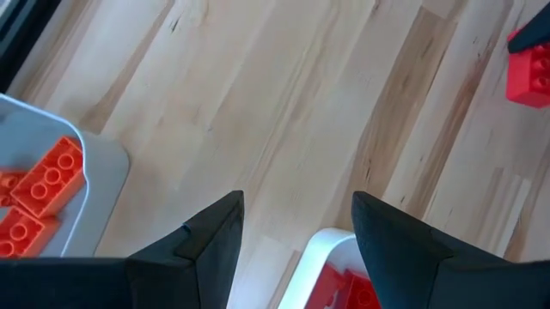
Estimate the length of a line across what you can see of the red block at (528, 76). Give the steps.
Physical size: about 4.4 cm
Opposite edges: (528, 50), (528, 105)
Apparent size = 105 - 50 = 55 px
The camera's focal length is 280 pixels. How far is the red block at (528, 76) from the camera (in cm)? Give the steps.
Depth = focal length * physical size / apparent size = 280 * 4.4 / 55 = 22.4 cm
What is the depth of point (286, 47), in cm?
27.6
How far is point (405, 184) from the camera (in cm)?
27.1
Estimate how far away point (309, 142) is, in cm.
27.0
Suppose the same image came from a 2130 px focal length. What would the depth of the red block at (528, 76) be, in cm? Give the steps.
Depth = focal length * physical size / apparent size = 2130 * 4.4 / 55 = 170.4 cm
